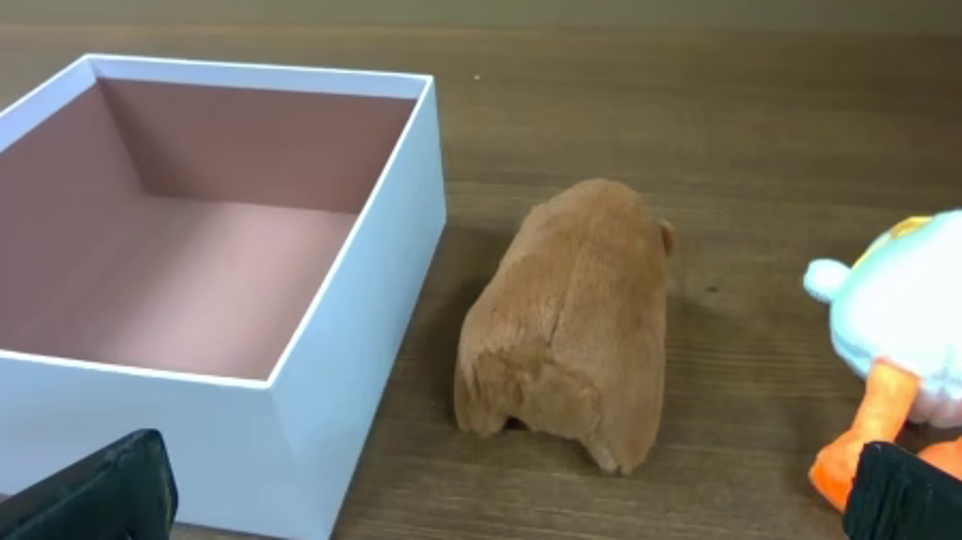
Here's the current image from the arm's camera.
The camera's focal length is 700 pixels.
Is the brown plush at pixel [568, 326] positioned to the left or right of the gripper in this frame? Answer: right
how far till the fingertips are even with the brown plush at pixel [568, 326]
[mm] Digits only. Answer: 132
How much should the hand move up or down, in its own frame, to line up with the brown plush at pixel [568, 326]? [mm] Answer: 66 down
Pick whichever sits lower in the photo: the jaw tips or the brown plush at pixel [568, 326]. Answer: the jaw tips
